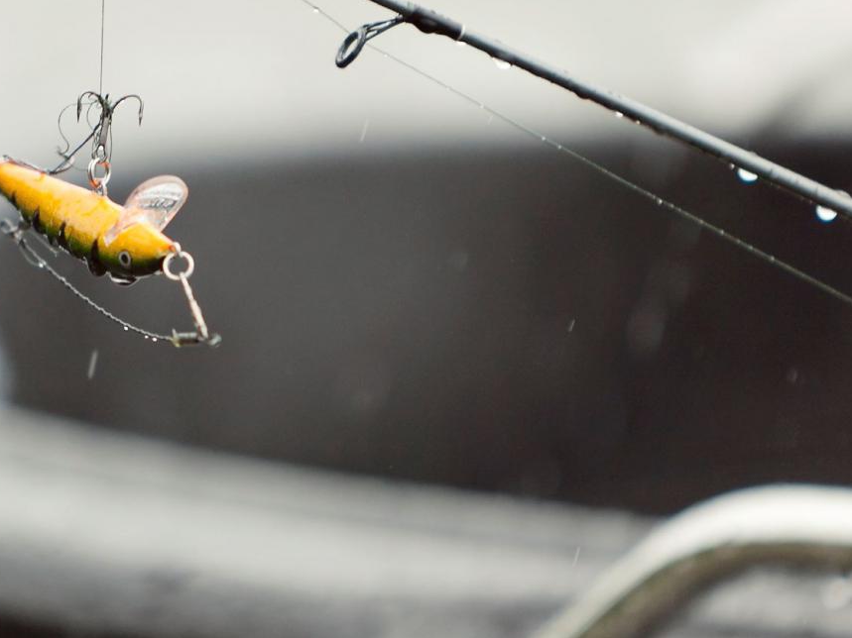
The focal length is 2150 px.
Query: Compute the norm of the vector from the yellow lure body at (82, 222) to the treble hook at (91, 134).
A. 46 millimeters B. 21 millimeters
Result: A
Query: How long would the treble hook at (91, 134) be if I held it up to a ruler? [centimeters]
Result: 2.2 centimeters
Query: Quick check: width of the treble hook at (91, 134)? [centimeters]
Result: 1.4 centimeters
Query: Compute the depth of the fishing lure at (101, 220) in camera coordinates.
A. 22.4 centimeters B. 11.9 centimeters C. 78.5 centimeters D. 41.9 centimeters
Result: D
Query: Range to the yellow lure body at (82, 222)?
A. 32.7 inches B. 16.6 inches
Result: B
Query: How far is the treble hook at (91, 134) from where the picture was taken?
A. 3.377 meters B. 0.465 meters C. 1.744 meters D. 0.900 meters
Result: B
